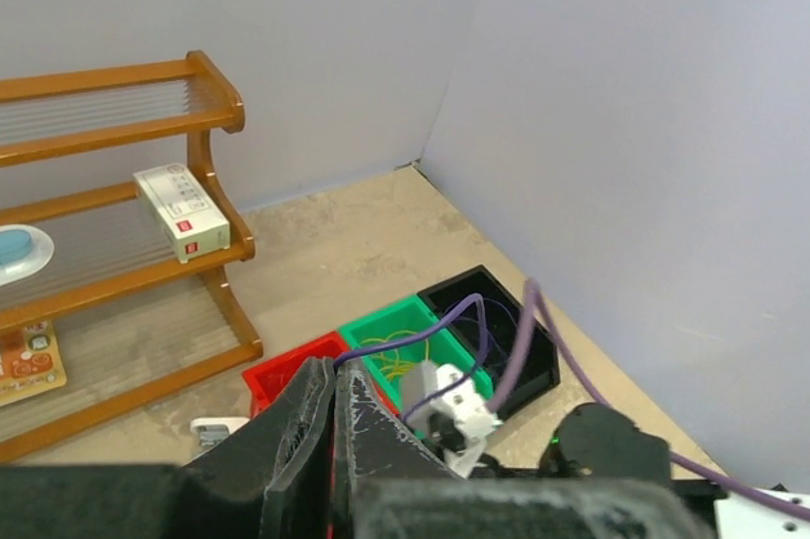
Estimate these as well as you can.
A grasp on the small white box requires a jaw opening of about 5.6 centimetres.
As far as I can tell, the small white box is 54.7 centimetres from the camera.
